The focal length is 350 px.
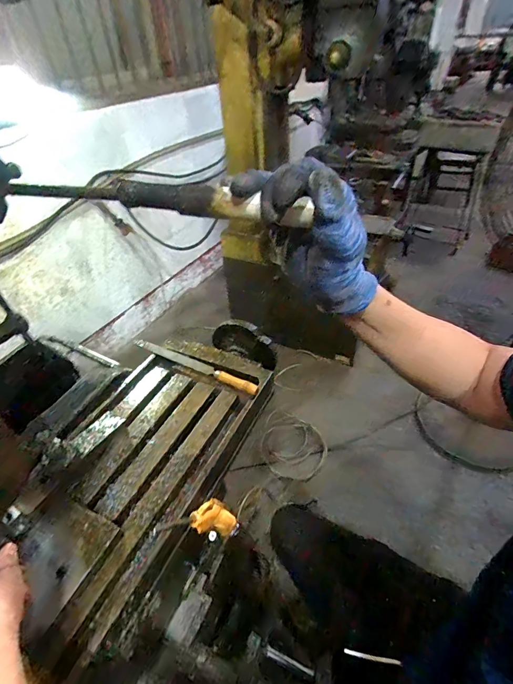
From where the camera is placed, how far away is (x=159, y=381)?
25.45 inches

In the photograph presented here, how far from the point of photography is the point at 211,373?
2.082 feet

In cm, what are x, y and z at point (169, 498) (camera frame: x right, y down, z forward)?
(-11.7, 21.1, 47.9)

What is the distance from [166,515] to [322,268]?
385 millimetres

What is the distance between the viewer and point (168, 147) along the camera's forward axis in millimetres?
1960

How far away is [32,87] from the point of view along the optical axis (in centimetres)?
150.6

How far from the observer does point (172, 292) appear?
2349 mm

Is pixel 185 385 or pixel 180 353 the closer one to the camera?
pixel 185 385

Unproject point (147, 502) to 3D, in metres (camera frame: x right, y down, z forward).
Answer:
(-0.145, 0.214, 0.473)

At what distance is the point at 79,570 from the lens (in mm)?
404

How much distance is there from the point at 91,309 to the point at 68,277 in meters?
0.218

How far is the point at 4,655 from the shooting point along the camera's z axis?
0.900ft

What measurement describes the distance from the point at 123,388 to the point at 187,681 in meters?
0.430

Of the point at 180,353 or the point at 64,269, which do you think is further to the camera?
the point at 64,269

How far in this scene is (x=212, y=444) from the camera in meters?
0.549

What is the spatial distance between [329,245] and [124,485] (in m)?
0.432

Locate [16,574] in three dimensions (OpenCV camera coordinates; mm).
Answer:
(-233, 226, 344)

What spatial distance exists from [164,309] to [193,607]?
6.379 feet

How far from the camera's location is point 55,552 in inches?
16.28

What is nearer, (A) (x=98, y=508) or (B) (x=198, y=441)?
(A) (x=98, y=508)

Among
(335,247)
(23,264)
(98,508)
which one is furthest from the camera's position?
(23,264)

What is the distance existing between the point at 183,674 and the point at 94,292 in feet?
5.576

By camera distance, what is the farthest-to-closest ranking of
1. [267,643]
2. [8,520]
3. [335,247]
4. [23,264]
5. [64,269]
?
[64,269]
[23,264]
[267,643]
[8,520]
[335,247]
